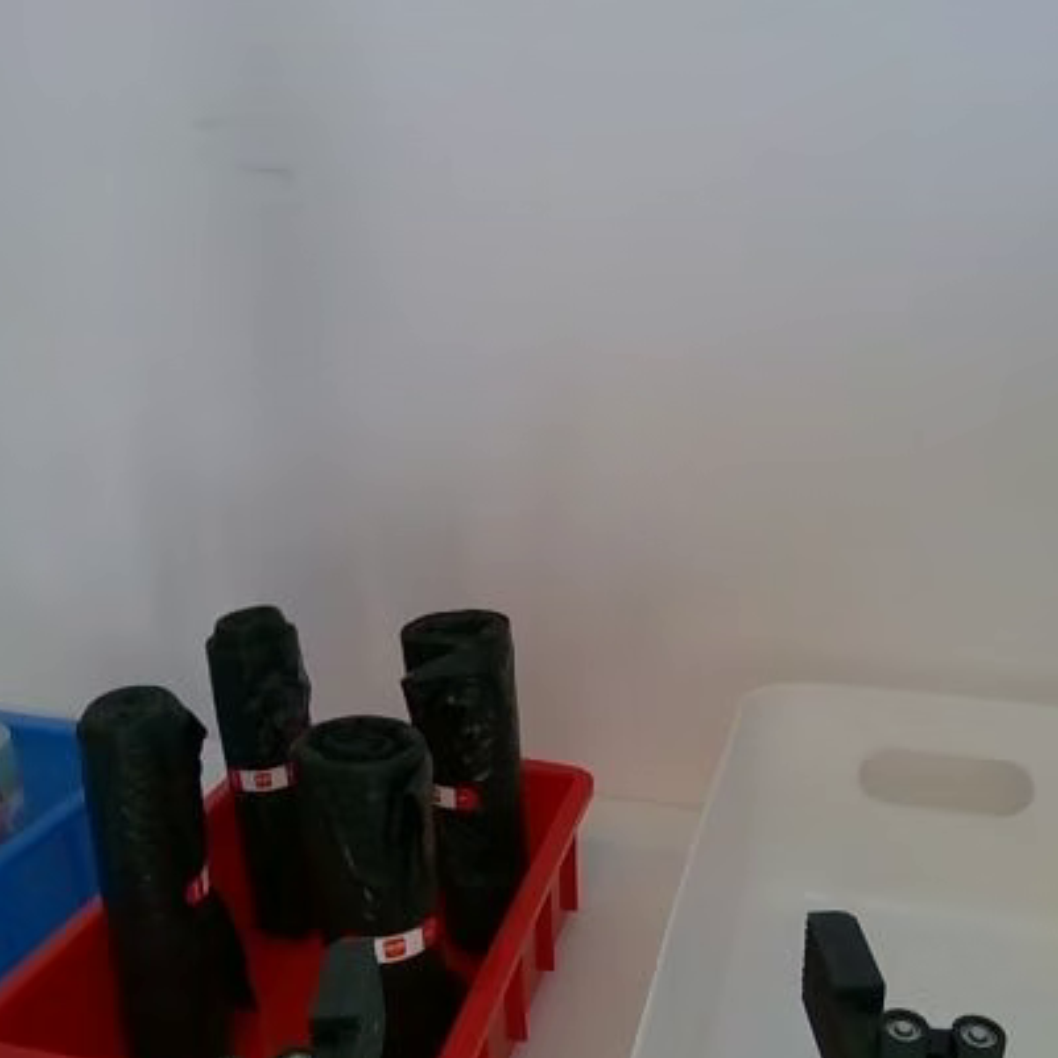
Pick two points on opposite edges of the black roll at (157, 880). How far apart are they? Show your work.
True span ≈ 3.8 cm
Edges: (100, 890), (207, 873)
Apparent span = √((207 - 100)² + (890 - 873)²) = 108 px
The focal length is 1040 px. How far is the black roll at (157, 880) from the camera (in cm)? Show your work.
Depth = focal length · true span / apparent span = 1040 · 3.8 / 108 = 36.6 cm
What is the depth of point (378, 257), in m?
0.545
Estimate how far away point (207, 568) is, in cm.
64.7
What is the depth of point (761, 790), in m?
0.495
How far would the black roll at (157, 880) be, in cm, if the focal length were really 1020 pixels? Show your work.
Depth = focal length · true span / apparent span = 1020 · 3.8 / 108 = 35.9 cm
